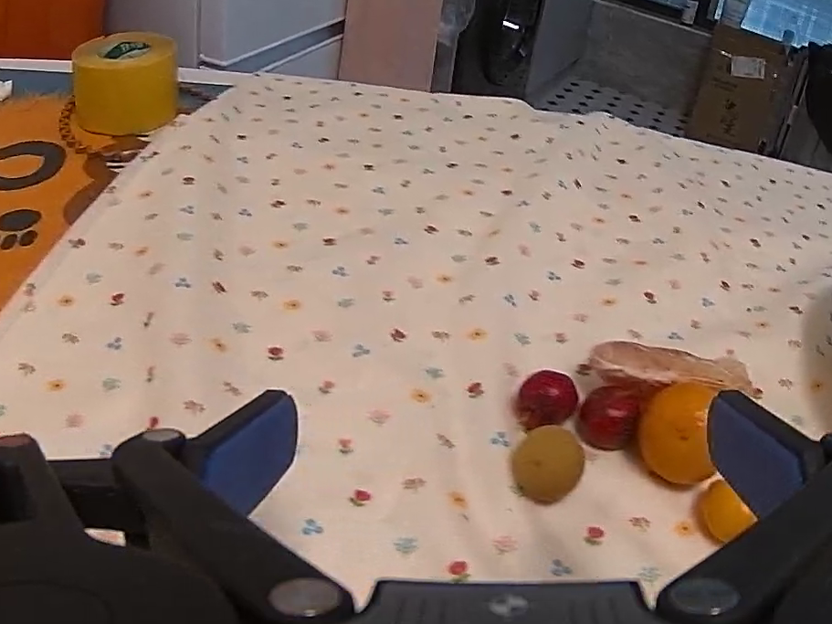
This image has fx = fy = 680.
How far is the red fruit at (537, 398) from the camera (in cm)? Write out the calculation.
Real span ≈ 2.6 cm
Edge pixels: (514, 403), (578, 391)
Apparent span = sqrt((578 - 514)^2 + (403 - 391)^2) = 65 px
Distance from the camera = focal length * real span / apparent span = 680 * 2.6 / 65 = 27.2 cm
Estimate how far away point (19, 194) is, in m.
0.333
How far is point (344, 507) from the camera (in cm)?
22.1
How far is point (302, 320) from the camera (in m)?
0.297
